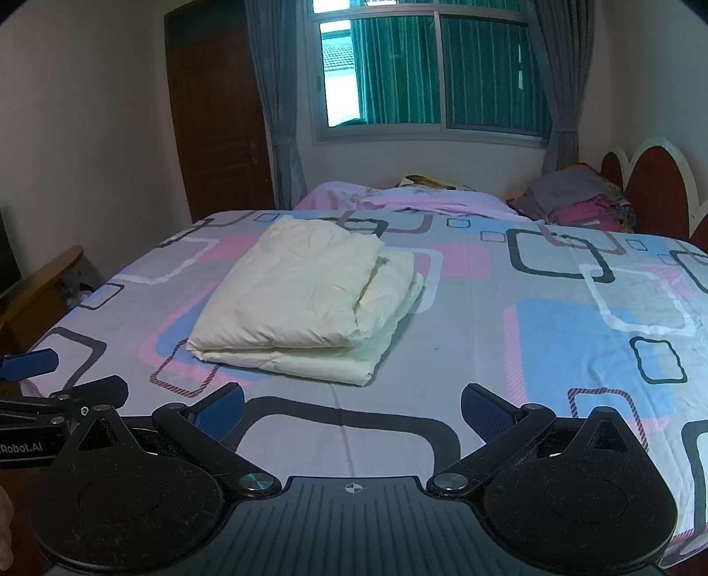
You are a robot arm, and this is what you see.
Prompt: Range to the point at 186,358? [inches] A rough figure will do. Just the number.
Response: 15

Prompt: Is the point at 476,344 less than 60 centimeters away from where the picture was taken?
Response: yes

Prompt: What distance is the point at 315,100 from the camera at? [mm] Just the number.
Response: 1941

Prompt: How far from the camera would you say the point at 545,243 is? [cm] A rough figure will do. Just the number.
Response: 61

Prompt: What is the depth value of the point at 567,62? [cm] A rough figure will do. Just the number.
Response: 135

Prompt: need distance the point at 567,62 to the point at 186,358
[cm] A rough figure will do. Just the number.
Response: 247

